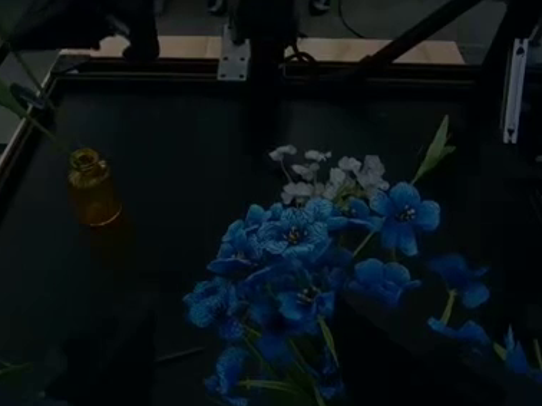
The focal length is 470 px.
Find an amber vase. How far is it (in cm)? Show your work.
Pixel: (92, 188)
Endpoints: (80, 150), (103, 224)
Size in the image = sqrt((103 - 80)**2 + (224 - 150)**2) = 77 px
True size ~ 10.1 cm
Depth = focal length * true size / size in the image = 470 * 10.1 / 77 = 61.6 cm
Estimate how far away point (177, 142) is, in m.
0.722
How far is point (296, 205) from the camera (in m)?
0.618
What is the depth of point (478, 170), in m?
0.661
